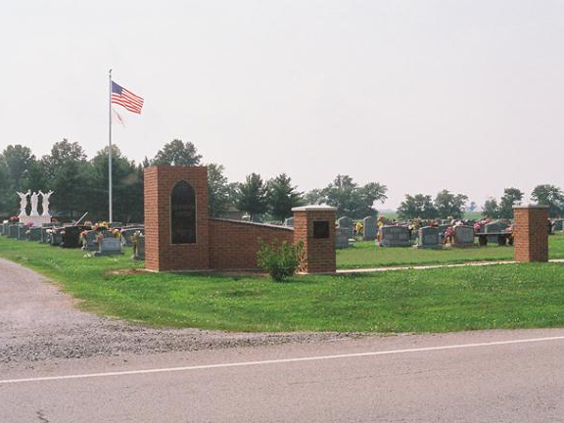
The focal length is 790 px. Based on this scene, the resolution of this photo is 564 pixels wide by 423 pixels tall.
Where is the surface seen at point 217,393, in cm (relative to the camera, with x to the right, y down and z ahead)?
(-57, 162, 707)

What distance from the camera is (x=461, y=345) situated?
31.4 ft

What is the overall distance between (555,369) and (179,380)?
12.3ft

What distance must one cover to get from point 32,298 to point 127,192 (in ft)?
216

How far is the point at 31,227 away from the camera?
44.6 m

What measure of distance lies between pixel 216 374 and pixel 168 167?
12194 millimetres

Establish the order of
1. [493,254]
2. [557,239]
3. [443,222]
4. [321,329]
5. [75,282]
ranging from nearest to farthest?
[321,329], [75,282], [493,254], [557,239], [443,222]

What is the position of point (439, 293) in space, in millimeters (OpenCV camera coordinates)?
(2916, 1517, 14641)

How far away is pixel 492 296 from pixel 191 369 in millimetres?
7703

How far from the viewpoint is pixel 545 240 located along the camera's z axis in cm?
2066

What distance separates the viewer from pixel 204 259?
19.8 meters

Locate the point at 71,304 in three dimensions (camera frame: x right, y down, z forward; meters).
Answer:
(-3.74, 1.65, 14.15)

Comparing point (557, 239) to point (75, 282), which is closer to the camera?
point (75, 282)

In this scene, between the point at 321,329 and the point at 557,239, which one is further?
the point at 557,239

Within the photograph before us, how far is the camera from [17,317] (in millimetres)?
12456

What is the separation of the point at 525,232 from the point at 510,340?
11294 mm

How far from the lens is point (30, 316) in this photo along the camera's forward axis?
1254 cm

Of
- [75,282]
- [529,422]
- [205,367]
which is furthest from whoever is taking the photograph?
[75,282]

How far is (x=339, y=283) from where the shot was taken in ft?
53.0

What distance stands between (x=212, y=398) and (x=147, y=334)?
3952mm

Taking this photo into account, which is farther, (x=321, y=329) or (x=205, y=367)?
(x=321, y=329)

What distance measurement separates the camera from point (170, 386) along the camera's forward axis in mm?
7339

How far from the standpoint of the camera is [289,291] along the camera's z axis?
15.3m
